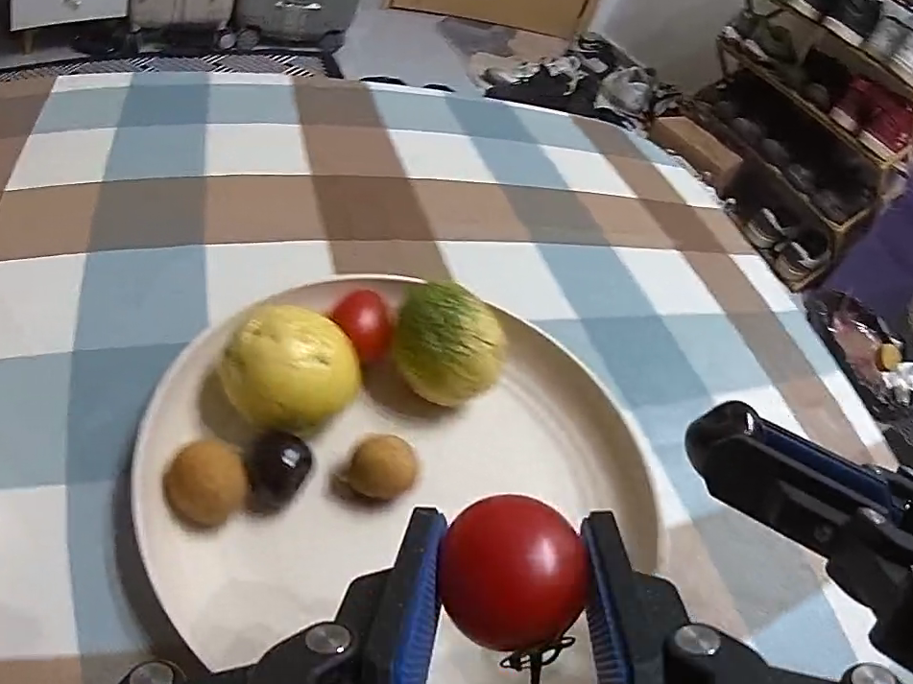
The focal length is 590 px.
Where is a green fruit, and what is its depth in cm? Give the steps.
Position in the image: (450, 344)
Edge pixels: (404, 302), (489, 387)
Size in the image = sqrt((489 - 404)^2 + (387 - 302)^2) = 120 px
Actual size: about 5.1 cm
Distance = focal length * actual size / size in the image = 590 * 5.1 / 120 = 25.1 cm
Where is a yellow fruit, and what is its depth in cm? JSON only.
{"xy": [290, 370], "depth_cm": 20.1}
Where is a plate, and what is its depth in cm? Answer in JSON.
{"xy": [546, 431], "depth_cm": 28.3}
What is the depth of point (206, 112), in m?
0.36
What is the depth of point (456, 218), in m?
0.38
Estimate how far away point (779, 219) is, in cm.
163.6
